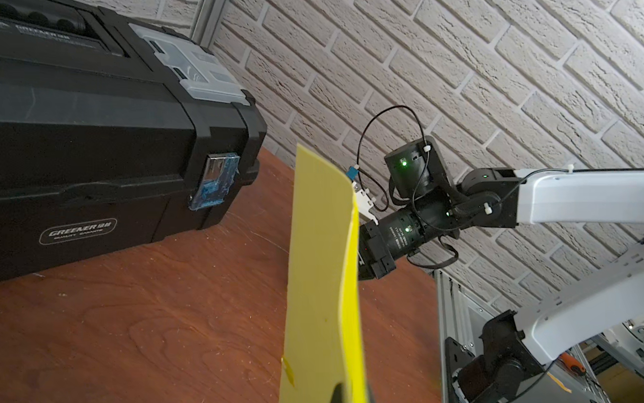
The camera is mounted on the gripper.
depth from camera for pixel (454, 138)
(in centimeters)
Around 65.0 cm
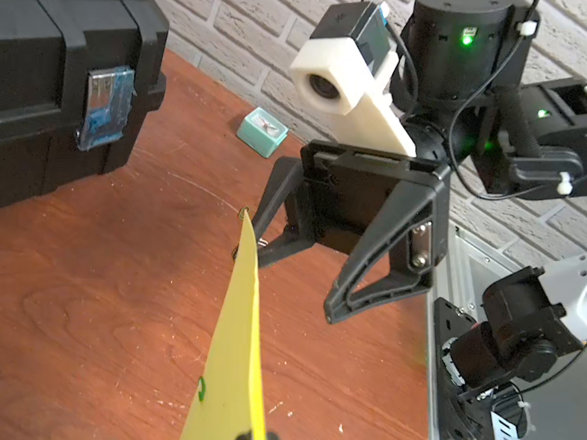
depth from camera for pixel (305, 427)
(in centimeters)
Around 37.5 cm
